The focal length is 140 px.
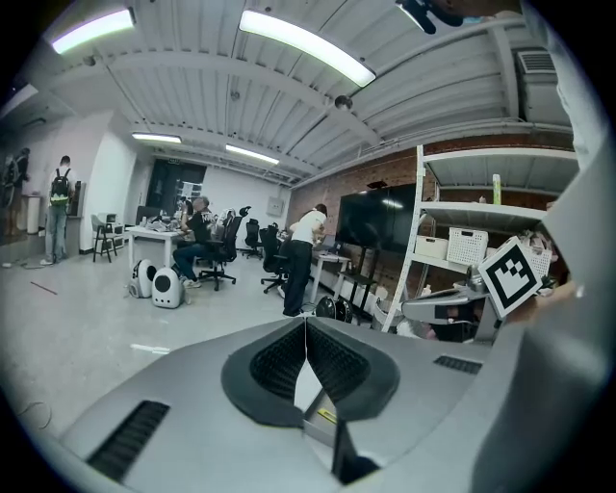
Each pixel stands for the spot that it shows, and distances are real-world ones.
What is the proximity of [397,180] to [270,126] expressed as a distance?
2448 millimetres

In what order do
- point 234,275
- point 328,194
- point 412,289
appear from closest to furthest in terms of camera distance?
point 412,289, point 234,275, point 328,194

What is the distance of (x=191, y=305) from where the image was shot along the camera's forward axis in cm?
135.3

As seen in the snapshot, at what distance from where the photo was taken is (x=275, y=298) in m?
2.09

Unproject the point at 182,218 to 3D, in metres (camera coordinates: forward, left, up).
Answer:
(1.583, 1.661, 0.426)

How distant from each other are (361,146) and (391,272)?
2243mm

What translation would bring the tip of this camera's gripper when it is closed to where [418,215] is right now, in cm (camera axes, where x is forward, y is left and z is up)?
(87.9, -89.3, 33.3)

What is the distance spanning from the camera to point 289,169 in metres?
4.09

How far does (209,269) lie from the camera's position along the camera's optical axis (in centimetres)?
252.3

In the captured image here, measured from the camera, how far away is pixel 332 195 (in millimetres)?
3079

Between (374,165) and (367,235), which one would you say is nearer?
(367,235)

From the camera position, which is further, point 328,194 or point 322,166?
point 322,166

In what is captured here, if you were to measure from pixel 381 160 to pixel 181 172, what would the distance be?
18.227 feet

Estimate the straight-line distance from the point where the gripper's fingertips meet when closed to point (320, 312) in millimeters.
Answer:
1490

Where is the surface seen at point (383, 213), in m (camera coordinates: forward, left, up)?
(1.497, -0.867, 0.411)

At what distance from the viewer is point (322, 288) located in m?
2.99

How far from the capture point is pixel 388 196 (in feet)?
4.76

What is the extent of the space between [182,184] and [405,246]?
230.95 inches

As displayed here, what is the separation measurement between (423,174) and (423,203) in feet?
0.86

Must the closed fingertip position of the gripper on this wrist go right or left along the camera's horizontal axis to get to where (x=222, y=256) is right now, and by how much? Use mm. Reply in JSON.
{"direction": "left", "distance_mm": 1228}

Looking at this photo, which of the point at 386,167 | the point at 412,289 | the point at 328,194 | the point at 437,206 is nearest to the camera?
the point at 437,206

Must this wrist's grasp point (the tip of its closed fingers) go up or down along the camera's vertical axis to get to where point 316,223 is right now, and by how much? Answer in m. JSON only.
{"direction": "up", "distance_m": 0.355}

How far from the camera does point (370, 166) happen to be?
7.274 ft

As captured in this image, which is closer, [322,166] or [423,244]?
[423,244]

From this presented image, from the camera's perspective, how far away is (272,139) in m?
2.68

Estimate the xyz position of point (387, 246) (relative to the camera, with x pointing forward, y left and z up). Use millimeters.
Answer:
(1432, -863, 40)

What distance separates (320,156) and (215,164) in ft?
10.15
